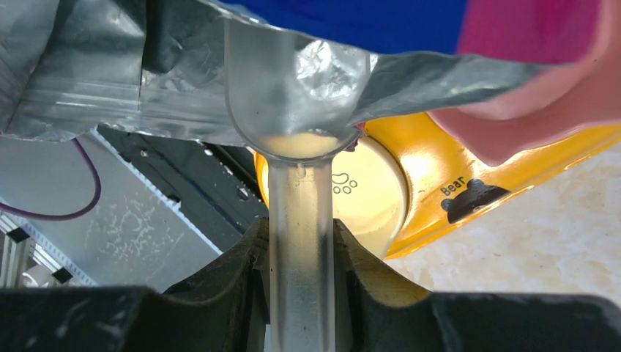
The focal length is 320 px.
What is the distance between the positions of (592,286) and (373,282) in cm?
32.5

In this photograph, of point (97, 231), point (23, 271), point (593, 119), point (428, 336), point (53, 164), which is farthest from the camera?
point (23, 271)

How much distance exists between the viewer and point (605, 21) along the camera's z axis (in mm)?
186

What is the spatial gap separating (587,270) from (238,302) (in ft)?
1.128

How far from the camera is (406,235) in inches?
11.37

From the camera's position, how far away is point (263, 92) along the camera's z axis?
0.359 feet

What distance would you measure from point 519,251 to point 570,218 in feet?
0.170

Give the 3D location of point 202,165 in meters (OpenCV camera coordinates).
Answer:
(-0.134, -0.016, 0.391)

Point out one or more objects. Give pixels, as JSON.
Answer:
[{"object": "clear plastic scoop", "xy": [293, 95]}]

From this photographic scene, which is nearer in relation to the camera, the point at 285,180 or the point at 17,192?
the point at 285,180

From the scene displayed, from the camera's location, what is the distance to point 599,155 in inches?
9.35

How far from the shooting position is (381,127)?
0.811ft

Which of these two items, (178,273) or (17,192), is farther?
(17,192)

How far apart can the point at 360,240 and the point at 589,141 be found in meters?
0.192

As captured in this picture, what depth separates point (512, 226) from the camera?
11.24 inches

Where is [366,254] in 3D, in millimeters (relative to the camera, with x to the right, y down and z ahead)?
(17, 23, 97)

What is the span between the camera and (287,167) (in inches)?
4.59

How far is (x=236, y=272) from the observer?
0.082 metres
